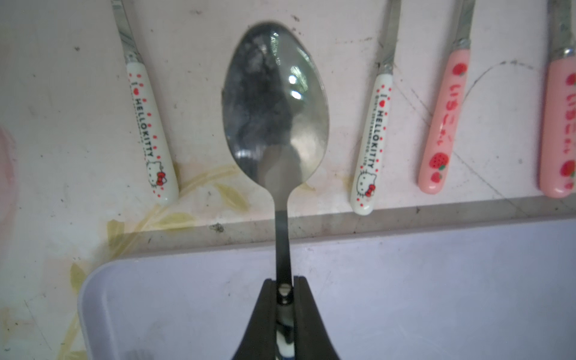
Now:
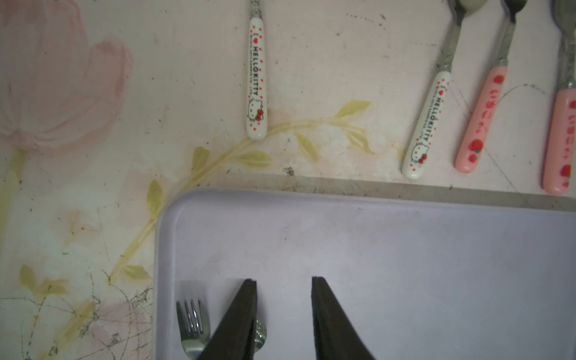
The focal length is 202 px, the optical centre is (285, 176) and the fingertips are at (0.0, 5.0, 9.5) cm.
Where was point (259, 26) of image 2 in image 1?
[138, 73]
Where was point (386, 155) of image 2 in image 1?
[330, 188]
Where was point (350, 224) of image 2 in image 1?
[301, 268]
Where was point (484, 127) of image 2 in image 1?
[447, 136]
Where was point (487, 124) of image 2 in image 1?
[451, 131]
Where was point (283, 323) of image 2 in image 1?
out of view
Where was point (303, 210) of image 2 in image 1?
[242, 262]
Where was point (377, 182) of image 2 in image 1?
[324, 220]
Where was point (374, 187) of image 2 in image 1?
[321, 227]
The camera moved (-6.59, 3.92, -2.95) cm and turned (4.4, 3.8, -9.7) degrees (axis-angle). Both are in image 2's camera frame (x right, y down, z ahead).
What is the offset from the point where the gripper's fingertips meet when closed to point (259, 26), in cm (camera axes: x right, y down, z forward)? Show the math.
In image 1: (138, 73)
Lens distortion: small
With the camera's turn undone = (138, 73) rotated by (-4.4, -3.8, 9.7) degrees = (142, 63)
Parallax in x = 142 − 259 = -117 px
Pixels from centre = 142 − 285 = -143 px
Depth = (focal length × move right − pixels from centre × move ahead) ÷ parallax = (202 × (-6.59) − (-143) × (-2.95)) ÷ (-117) = (-1331.18 − 421.85) ÷ (-117) = -1753.03 ÷ (-117) = 15.0 cm
Right of the camera ≈ -1.9 cm
Down from the camera ≈ -10.4 cm
Offset = (right, down, depth) − fingertips = (-1.9, -10.4, 15.0) − (0.0, 5.0, 9.5) = (-1.9, -15.4, 5.5) cm
Would the fingertips close on that exact spot? no
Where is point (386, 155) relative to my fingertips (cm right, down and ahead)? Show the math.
In image 1: (330, 188)
Lens distortion: small
With the camera's turn undone = (330, 188) rotated by (-4.4, -3.8, 9.7) degrees = (313, 210)
Parallax in x = 313 − 386 = -73 px
Pixels from centre = 313 − 285 = 28 px
Depth = (focal length × move right − pixels from centre × move ahead) ÷ parallax = (202 × (-6.59) − 28 × (-2.95)) ÷ (-73) = (-1331.18 − (-82.6)) ÷ (-73) = -1248.58 ÷ (-73) = 17.1 cm
Right of the camera ≈ 8.6 cm
Down from the camera ≈ -1.6 cm
Offset = (right, down, depth) − fingertips = (8.6, -1.6, 17.1) − (0.0, 5.0, 9.5) = (8.6, -6.6, 7.6) cm
Would the fingertips close on that exact spot? no
